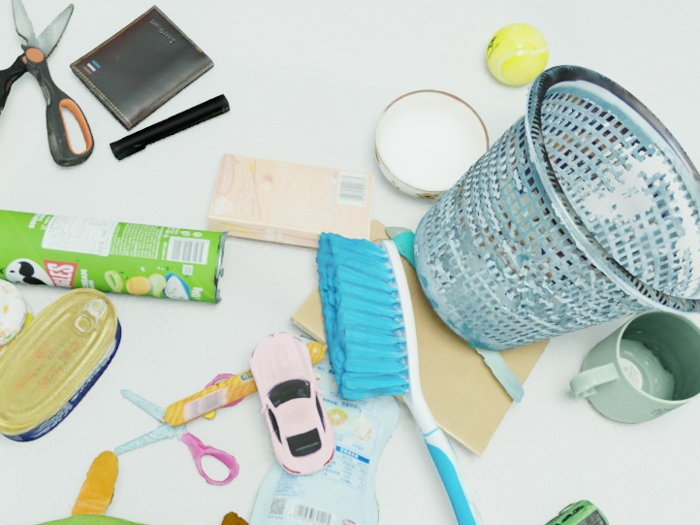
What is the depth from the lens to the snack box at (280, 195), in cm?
88.1
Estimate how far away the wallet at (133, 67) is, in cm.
95.0
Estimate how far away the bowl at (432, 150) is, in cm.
90.0
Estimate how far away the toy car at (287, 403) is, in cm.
76.2
